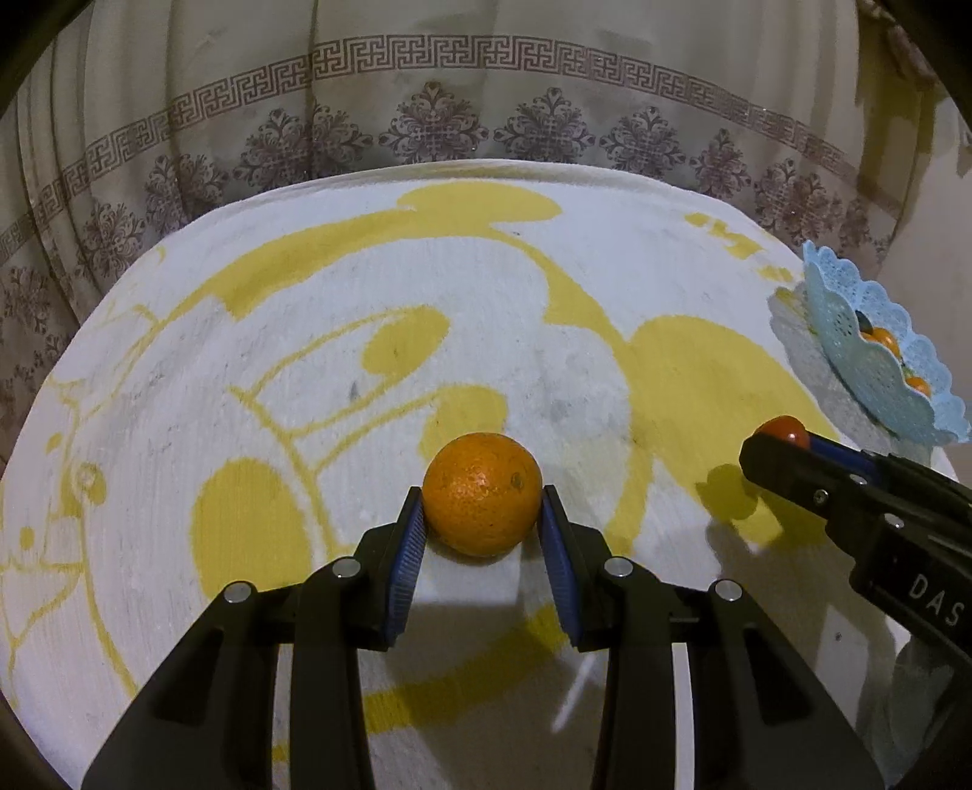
Prompt: To drag the small round orange fruit @ (x=480, y=487) away from the small red tomato @ (x=788, y=429), should I pull it leftward in the picture?
Response: yes

Prompt: Turn this photo 90° to the right: does the small round orange fruit @ (x=480, y=487) end up below or above the small red tomato @ (x=788, y=429)?
Response: above

